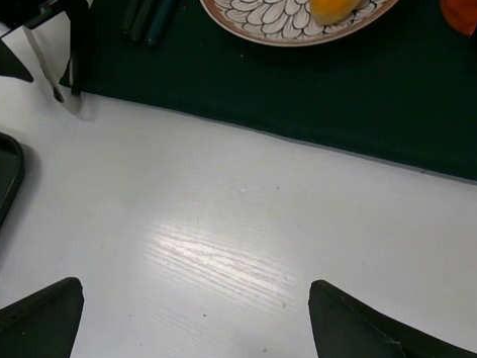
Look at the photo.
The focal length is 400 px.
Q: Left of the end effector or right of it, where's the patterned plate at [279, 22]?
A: I'd say right.
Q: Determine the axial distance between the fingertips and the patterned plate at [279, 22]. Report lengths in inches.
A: 12.5 in from the fingertips.
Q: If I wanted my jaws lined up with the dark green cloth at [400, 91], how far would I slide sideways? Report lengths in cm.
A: I'd say 16.8 cm to the right.
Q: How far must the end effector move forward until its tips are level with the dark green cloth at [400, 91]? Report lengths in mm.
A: I'd say 232 mm.
